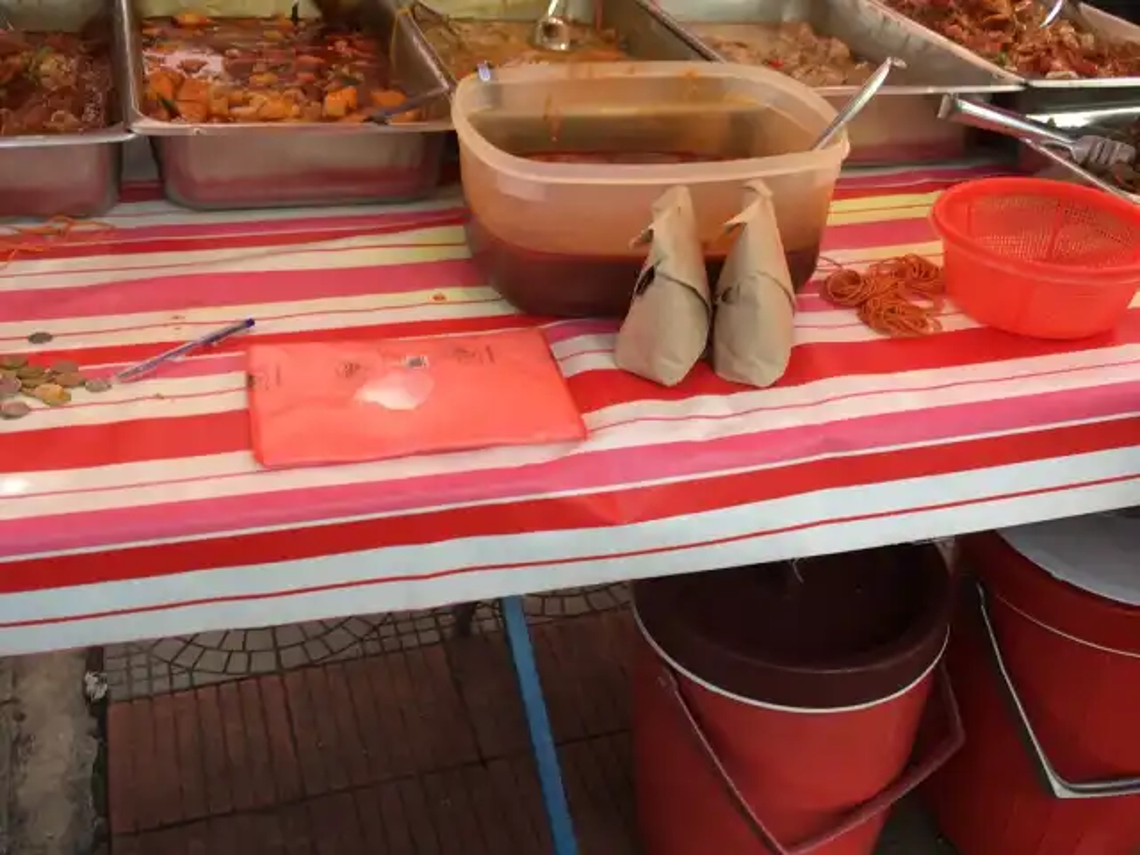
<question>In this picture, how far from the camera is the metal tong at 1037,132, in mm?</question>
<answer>About 1828 mm.</answer>
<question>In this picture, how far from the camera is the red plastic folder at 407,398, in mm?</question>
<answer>About 1487 mm.</answer>
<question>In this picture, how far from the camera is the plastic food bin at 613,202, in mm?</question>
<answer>About 1565 mm.</answer>
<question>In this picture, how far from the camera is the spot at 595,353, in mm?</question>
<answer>About 1572 mm.</answer>
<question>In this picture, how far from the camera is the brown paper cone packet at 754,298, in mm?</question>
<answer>About 1514 mm.</answer>
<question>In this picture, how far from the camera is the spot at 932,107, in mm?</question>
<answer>About 1897 mm.</answer>
